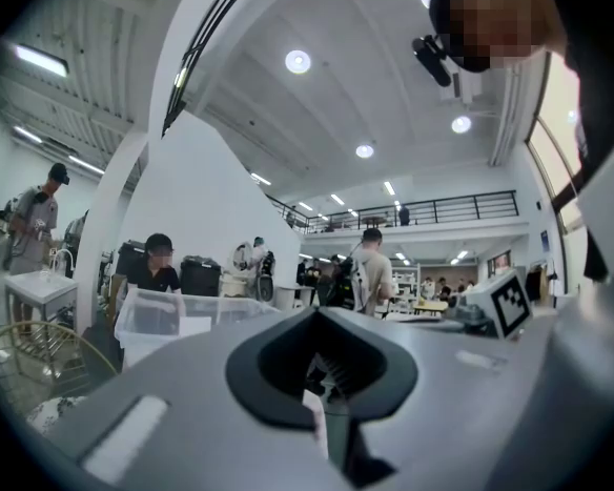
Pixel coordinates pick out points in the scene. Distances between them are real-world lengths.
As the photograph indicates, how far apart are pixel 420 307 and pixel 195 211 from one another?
4321 mm

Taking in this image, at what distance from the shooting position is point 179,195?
2268mm

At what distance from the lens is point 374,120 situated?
403.6cm

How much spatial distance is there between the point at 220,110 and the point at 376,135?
582.1 centimetres

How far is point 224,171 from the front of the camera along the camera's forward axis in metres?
2.929

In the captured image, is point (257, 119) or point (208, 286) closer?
point (208, 286)

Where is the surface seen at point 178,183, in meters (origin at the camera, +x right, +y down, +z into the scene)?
(-2.280, -1.036, 2.237)

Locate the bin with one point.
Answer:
(168, 320)

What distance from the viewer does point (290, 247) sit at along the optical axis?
452.2cm

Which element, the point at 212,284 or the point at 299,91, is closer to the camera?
the point at 212,284

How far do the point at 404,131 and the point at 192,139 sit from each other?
241.05 inches

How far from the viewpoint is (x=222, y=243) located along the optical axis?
295.2cm

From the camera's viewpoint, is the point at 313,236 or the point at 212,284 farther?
the point at 313,236

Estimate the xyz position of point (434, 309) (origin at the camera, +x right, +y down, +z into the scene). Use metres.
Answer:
(2.092, 1.116, 2.130)

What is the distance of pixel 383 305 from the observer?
480.0cm

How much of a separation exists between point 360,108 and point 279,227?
4.515 meters

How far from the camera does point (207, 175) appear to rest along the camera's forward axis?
2648 mm

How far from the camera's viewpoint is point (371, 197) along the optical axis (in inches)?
281.54
